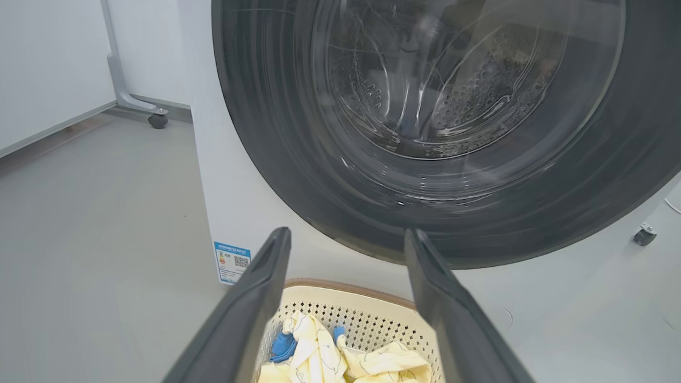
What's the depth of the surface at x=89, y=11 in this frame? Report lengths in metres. 0.852 m
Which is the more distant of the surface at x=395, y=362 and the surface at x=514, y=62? the surface at x=395, y=362
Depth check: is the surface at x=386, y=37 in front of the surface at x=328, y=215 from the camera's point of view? yes
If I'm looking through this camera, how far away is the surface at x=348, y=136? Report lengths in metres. 0.359 m
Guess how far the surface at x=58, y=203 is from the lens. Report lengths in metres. 0.700 m
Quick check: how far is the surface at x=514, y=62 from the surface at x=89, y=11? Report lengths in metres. 1.140 m
